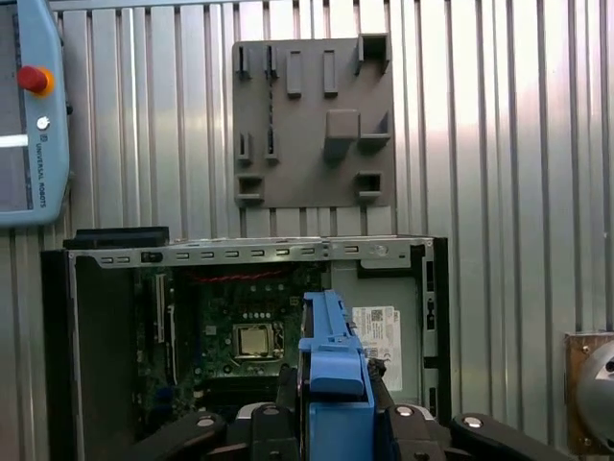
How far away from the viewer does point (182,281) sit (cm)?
44.5 cm
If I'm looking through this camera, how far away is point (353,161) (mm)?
491 mm
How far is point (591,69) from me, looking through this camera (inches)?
19.2 in
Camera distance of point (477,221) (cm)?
49.4 cm
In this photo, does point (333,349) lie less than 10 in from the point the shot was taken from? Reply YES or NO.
YES
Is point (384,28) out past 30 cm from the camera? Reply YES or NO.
YES
